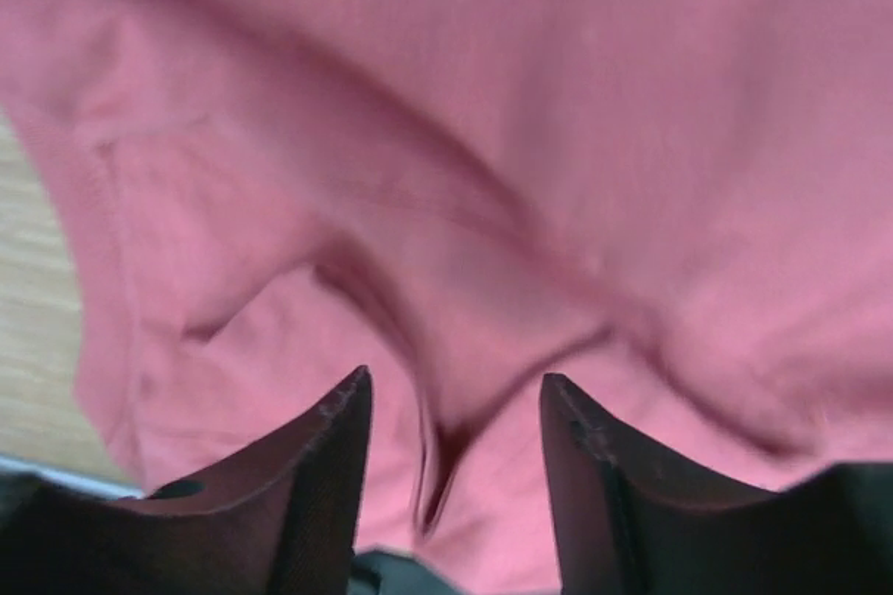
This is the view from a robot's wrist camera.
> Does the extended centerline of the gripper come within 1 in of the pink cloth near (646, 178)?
no
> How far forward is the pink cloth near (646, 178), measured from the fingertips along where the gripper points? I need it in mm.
42
